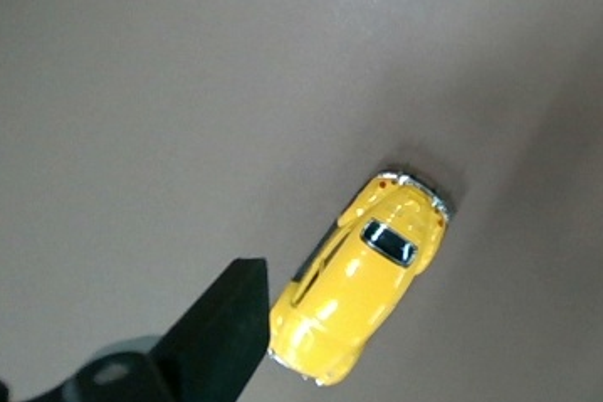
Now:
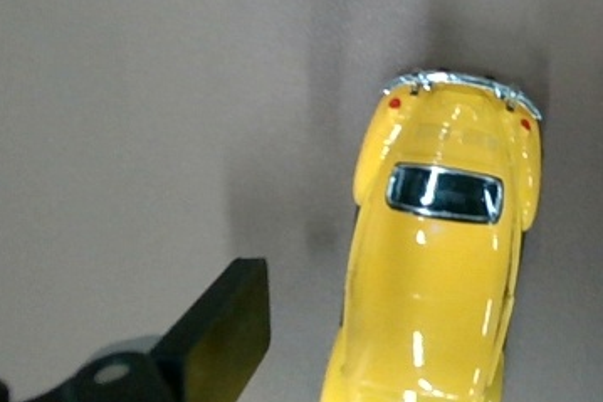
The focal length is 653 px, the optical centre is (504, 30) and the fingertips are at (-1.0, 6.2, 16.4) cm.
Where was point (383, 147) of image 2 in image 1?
[367, 203]
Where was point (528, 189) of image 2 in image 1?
[427, 256]
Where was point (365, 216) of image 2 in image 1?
[343, 235]
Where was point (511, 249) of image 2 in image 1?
[405, 283]
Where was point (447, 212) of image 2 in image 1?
[387, 251]
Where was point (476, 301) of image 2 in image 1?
[381, 300]
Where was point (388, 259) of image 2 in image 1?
[349, 261]
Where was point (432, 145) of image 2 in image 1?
[389, 214]
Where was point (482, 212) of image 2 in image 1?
[400, 259]
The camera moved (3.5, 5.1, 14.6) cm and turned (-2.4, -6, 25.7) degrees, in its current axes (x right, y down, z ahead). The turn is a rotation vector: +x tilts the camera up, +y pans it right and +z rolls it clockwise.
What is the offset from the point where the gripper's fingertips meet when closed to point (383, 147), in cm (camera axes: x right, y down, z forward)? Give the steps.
Match in image 1: (367, 203)
Lens distortion: small
Corrected for the turn = (367, 203) rotated by (2.4, 6, -25.7) degrees = (516, 200)
Parallax in x = 516 − 383 = 133 px
Pixels from centre = 516 − 504 = 12 px
Depth = (focal length × move right − pixels from centre × move ahead) / parallax = (653 × 3.5 − 12 × 14.6) / 133 = (2285.5 − 175.2) / 133 = 2110.3 / 133 = 15.9 cm
Right of the camera = (x − centre x) × depth / focal length = (383 − 504) × 15.9 / 653 = -2.9 cm
Down from the camera = (y − centre y) × depth / focal length = (147 − 30) × 15.9 / 653 = 2.8 cm
From the fingertips = (right, down, depth) − fingertips = (-2.9, 2.8, 15.9) − (-1.0, 6.2, 16.4) = (-1.9, -3.4, -0.5) cm
Is that point where the fingertips would close? no
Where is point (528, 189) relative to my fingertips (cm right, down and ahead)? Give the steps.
Match in image 1: (427, 256)
Lens distortion: small
Corrected for the turn = (427, 256) rotated by (2.4, 6, -25.7) degrees = (592, 223)
Parallax in x = 592 − 528 = 64 px
Pixels from centre = 592 − 504 = 88 px
Depth = (focal length × move right − pixels from centre × move ahead) / parallax = (653 × 3.5 − 88 × 14.6) / 64 = (2285.5 − 1284.8) / 64 = 1000.7 / 64 = 15.6 cm
Right of the camera = (x − centre x) × depth / focal length = (528 − 504) × 15.6 / 653 = 0.6 cm
Down from the camera = (y − centre y) × depth / focal length = (189 − 30) × 15.6 / 653 = 3.8 cm
From the fingertips = (right, down, depth) − fingertips = (0.6, 3.8, 15.6) − (-1.0, 6.2, 16.4) = (1.6, -2.4, -0.8) cm
Is that point where the fingertips would close? no
